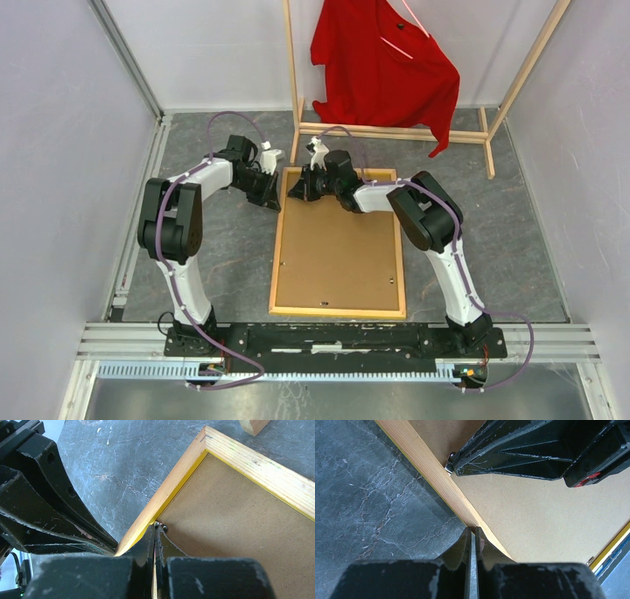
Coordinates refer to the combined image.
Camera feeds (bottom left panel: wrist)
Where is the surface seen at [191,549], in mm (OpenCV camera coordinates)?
(29, 32, 133)

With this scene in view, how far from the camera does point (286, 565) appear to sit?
9.7 centimetres

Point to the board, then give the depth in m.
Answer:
(241, 532), 0.112 m

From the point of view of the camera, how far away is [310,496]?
0.281ft

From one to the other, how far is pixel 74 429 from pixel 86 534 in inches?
12.50

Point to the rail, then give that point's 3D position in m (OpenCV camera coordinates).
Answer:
(170,487), at (0.013, -0.020, 0.145)

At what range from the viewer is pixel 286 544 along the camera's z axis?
0.098 metres

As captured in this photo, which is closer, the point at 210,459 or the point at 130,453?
the point at 210,459

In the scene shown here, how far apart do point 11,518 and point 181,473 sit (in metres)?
0.121

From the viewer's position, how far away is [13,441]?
92mm

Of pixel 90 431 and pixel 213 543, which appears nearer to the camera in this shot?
pixel 213 543

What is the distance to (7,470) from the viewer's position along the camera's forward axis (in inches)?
3.33

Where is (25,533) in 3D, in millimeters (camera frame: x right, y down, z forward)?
(-106, 19, 128)

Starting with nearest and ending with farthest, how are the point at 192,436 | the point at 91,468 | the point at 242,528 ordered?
the point at 242,528, the point at 192,436, the point at 91,468

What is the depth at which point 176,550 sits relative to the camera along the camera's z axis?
0.280 ft

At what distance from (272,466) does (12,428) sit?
16.5 centimetres

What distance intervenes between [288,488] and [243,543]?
0.141ft

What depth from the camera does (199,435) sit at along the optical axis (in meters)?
0.134

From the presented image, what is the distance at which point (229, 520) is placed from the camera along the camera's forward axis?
0.118 m
